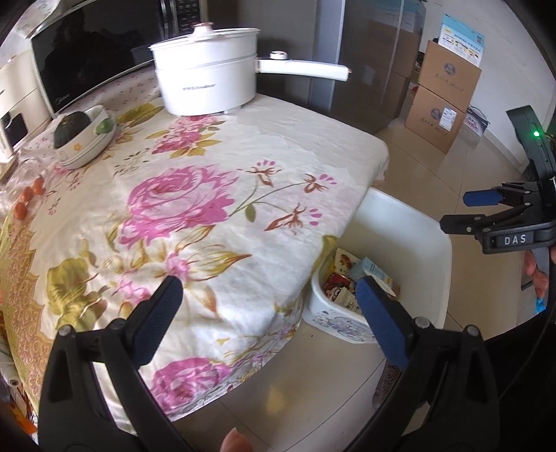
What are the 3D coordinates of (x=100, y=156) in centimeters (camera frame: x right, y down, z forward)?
(-35.3, -13.1, 33.1)

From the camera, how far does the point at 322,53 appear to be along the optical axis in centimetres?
39.4

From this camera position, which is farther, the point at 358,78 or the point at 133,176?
the point at 358,78

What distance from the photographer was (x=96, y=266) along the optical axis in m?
0.200

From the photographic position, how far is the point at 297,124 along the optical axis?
371 millimetres

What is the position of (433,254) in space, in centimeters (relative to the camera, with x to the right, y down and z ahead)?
(30.9, 6.7, 31.1)

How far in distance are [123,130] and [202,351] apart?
0.482 meters

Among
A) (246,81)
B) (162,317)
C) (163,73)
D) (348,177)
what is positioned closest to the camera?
(162,317)

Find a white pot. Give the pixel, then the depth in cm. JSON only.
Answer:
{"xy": [209, 80], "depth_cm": 32.0}

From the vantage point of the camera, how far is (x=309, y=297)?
0.269m

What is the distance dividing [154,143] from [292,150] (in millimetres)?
254

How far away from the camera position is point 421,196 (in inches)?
26.99

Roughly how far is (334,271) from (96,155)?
58.6 centimetres

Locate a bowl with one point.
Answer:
(87,136)

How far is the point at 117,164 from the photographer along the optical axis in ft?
1.017

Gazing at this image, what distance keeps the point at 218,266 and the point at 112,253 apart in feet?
0.481

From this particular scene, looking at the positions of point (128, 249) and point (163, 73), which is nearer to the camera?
point (128, 249)

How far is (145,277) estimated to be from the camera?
0.198m

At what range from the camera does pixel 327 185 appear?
0.273 metres
